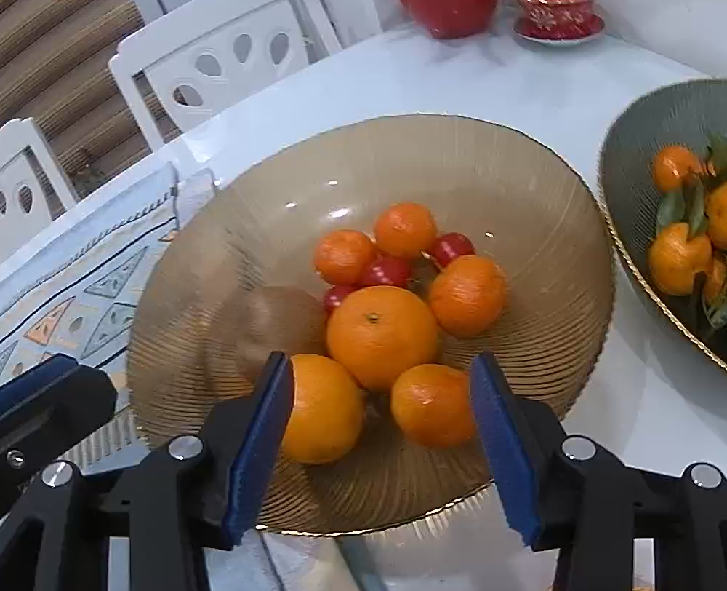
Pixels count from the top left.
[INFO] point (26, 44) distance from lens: 119.5 centimeters
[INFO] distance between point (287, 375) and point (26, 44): 197.6 centimeters
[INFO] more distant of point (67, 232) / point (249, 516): point (67, 232)
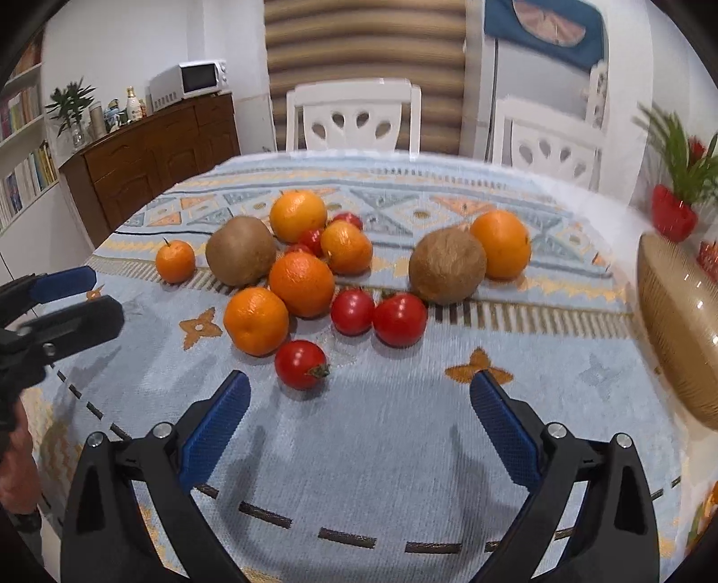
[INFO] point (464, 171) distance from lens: 42.8 centimeters
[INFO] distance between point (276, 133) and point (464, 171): 176.8 centimeters
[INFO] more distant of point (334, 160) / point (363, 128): point (363, 128)
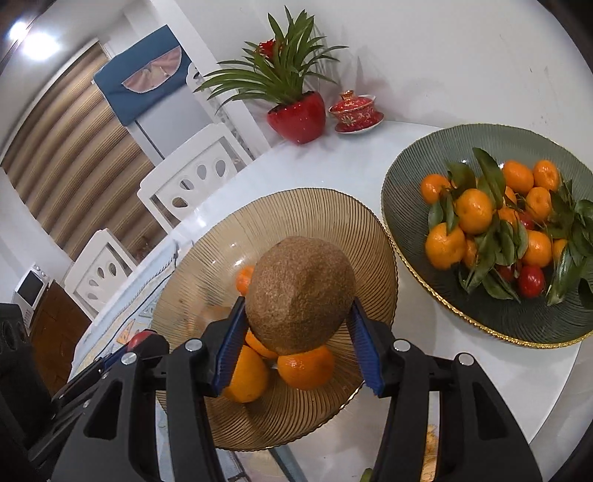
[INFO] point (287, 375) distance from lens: 15.2 centimeters
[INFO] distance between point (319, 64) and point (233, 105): 31.0 centimeters
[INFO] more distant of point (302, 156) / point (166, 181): point (166, 181)
